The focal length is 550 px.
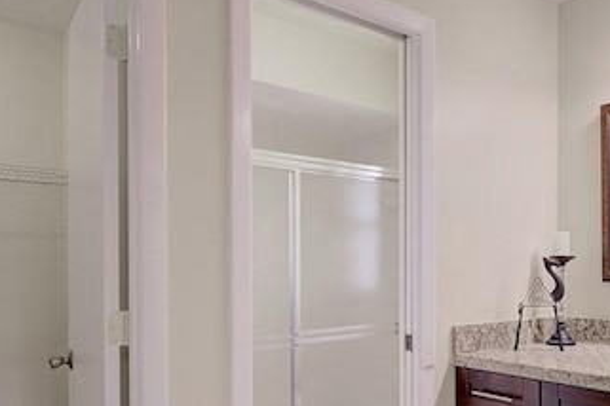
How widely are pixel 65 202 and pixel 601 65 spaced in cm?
272

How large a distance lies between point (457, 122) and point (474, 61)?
284 mm

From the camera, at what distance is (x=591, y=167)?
2.29 meters

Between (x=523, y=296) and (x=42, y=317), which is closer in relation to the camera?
(x=523, y=296)

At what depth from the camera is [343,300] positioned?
10.5 ft

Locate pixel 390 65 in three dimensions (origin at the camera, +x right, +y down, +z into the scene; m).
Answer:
(0.52, -0.79, 3.31)

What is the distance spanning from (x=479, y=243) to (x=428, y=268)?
0.31 m

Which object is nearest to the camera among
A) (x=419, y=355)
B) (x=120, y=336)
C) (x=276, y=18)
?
(x=120, y=336)

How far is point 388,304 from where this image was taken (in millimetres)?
3337

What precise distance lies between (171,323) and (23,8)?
2.10m

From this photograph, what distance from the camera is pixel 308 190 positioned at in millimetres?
3148

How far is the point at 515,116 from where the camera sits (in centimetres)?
233

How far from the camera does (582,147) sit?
2.34 m

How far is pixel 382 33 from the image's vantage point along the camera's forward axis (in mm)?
2103

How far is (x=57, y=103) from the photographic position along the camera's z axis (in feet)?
10.7

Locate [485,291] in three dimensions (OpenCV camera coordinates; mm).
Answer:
(736, 358, 2135)

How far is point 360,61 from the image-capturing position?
319 centimetres

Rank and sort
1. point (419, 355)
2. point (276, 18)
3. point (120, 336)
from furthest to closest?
point (276, 18) > point (419, 355) > point (120, 336)

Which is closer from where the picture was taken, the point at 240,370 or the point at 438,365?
the point at 240,370

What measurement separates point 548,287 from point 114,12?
191 centimetres

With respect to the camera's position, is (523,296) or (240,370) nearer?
(240,370)

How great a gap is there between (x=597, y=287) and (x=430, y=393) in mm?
935

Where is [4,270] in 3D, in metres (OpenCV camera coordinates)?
(-1.43, 0.36, 3.05)
